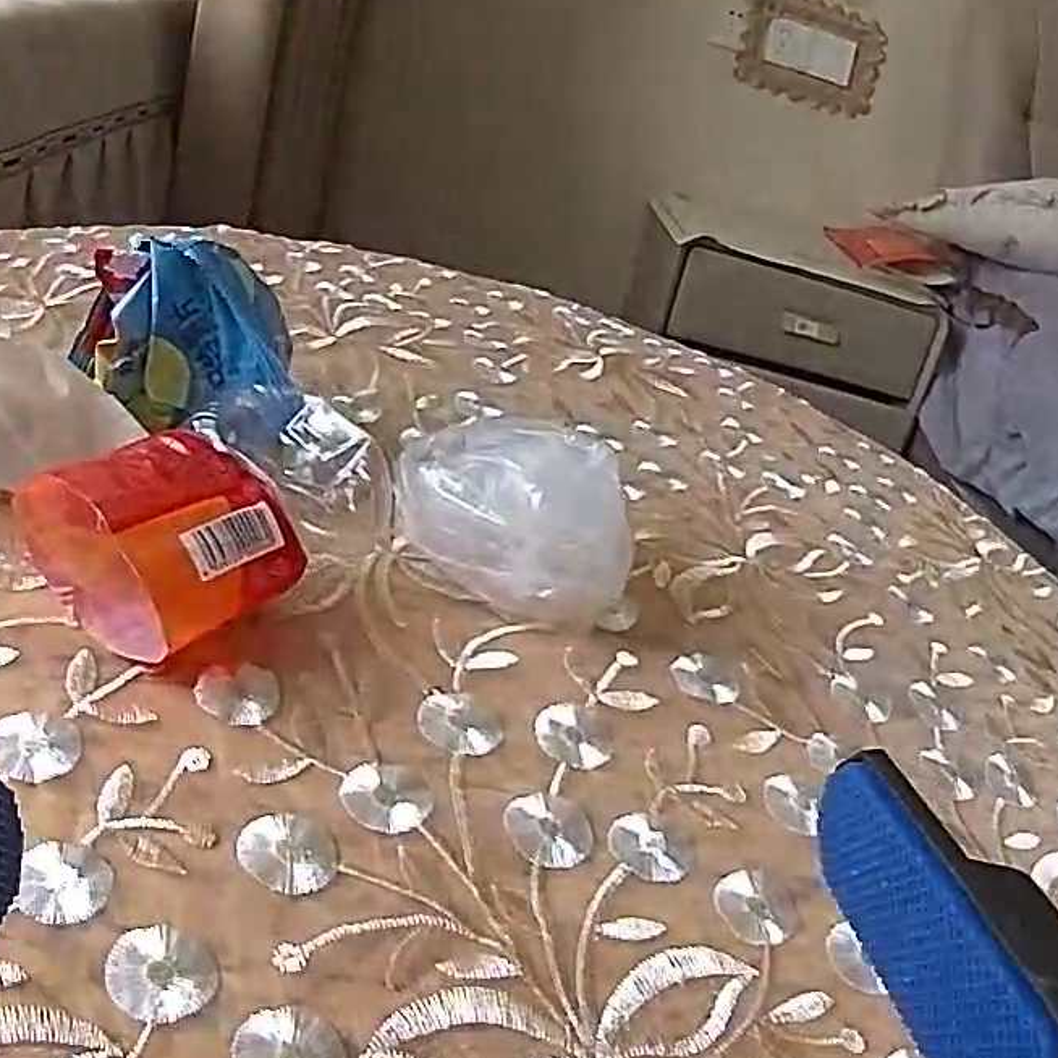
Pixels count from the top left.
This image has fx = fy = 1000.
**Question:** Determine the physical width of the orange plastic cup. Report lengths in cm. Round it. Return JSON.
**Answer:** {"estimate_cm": 7}

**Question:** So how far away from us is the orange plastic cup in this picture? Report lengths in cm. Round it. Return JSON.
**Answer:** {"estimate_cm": 26}

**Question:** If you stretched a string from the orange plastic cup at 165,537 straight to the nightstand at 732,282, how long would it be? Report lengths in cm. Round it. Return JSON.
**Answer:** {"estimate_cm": 134}

